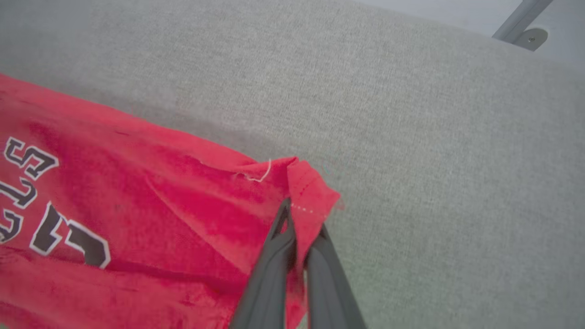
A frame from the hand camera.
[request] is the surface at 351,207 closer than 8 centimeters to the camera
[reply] No.
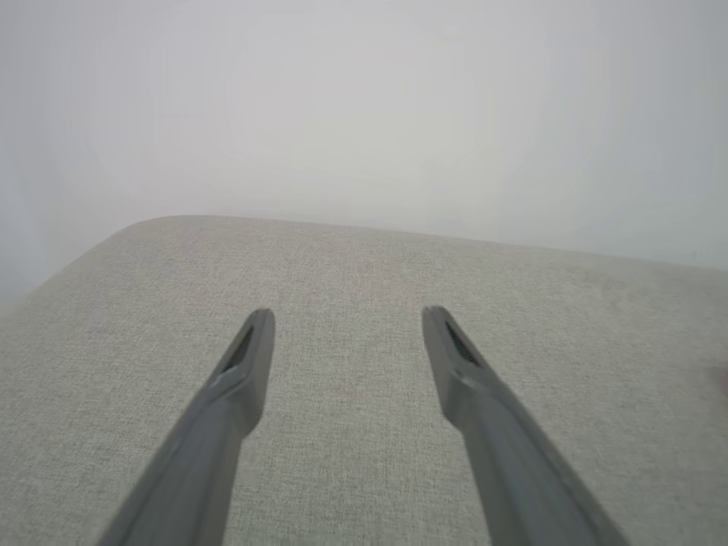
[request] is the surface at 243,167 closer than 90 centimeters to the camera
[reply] Yes.
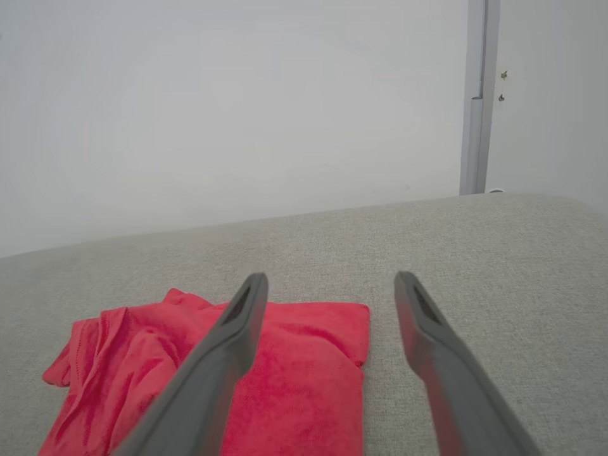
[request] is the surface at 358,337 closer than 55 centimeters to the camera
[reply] Yes.
